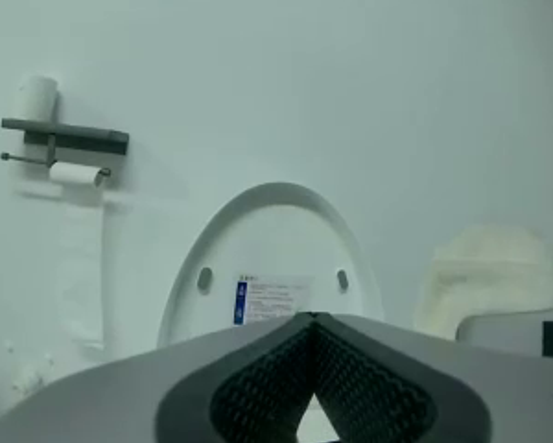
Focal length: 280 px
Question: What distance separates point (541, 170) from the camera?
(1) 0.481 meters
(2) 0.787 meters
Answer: (2) 0.787 meters

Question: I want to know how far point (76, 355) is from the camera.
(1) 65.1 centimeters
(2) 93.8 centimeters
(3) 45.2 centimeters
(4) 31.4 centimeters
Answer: (1) 65.1 centimeters

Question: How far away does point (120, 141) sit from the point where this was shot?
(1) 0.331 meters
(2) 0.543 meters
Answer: (2) 0.543 meters

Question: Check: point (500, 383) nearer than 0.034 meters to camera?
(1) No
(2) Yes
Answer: (1) No

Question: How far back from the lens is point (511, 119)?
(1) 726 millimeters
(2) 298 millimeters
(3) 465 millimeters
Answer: (1) 726 millimeters

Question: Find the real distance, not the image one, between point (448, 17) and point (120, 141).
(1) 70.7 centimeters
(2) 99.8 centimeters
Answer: (2) 99.8 centimeters

